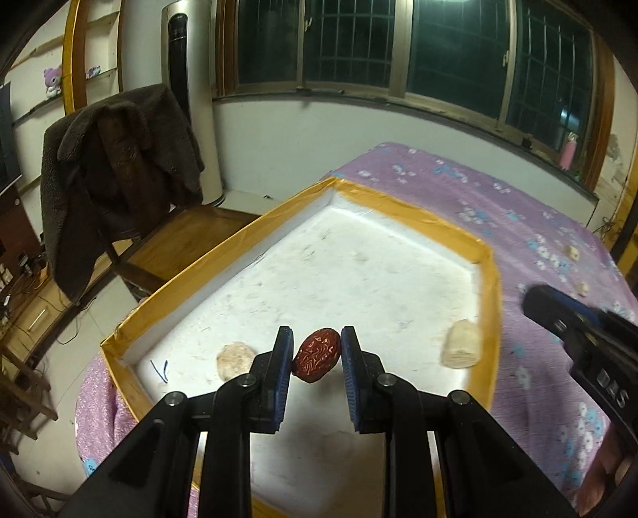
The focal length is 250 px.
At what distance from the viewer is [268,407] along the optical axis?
70 mm

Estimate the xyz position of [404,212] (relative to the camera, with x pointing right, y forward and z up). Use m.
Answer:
(0.104, 0.270, 0.067)

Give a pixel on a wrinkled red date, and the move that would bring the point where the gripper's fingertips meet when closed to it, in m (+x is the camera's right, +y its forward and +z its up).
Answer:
(318, 355), offset (0.001, -0.025, -0.004)

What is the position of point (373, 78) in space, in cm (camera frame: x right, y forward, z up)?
(33.8, 110.9, 113.1)

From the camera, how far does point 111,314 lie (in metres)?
0.973

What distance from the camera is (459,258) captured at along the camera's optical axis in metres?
0.251

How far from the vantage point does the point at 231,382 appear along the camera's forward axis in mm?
76

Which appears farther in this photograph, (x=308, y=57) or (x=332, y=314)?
(x=308, y=57)

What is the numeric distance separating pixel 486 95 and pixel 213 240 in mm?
1466

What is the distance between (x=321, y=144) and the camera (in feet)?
4.434

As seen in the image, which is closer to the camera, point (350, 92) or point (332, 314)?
point (332, 314)

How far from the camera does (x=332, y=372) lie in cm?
15.9

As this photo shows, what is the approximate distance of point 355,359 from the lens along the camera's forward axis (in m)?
0.092

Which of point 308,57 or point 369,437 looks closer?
point 369,437

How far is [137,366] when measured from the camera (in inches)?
5.40

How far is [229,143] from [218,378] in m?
1.897

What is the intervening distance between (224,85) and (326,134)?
0.915 meters

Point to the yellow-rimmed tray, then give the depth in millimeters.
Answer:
(401, 206), 270 millimeters

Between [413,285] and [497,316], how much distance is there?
0.290 ft
